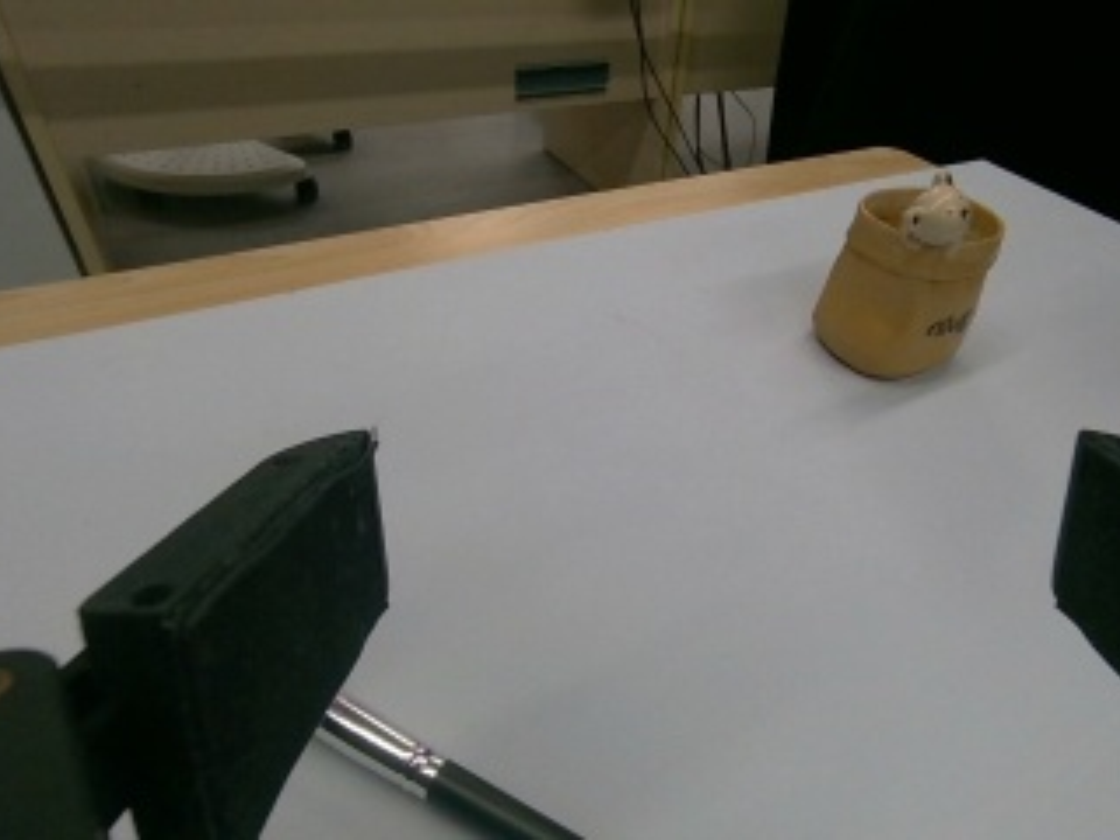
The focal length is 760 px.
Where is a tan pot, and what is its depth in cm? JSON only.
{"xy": [901, 295], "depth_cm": 37.1}
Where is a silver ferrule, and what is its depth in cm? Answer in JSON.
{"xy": [379, 747], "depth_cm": 22.3}
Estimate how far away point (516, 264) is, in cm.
46.0
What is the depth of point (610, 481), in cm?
32.3
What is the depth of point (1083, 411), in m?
0.395
